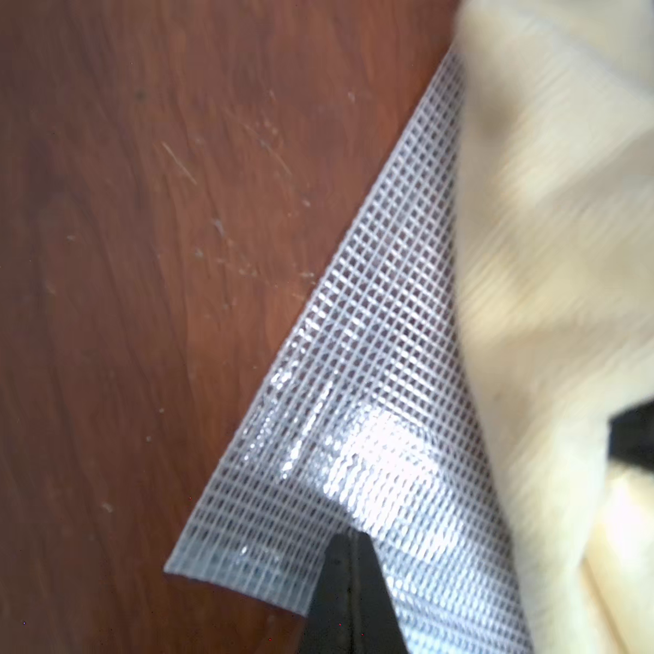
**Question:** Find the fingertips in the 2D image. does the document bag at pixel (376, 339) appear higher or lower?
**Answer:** Higher.

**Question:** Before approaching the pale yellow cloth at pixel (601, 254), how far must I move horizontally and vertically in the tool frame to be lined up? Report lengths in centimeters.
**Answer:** Right: 5.4 centimeters, up: 6.6 centimeters.

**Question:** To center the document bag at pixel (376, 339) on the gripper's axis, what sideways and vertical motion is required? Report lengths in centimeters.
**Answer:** Right: 0.6 centimeters, up: 4.2 centimeters.

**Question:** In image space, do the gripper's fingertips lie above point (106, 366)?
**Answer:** No.

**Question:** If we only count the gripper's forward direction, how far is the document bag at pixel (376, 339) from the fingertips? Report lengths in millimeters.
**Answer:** 24 millimeters.

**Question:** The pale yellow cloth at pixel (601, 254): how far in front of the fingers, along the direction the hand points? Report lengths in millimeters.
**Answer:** 17 millimeters.

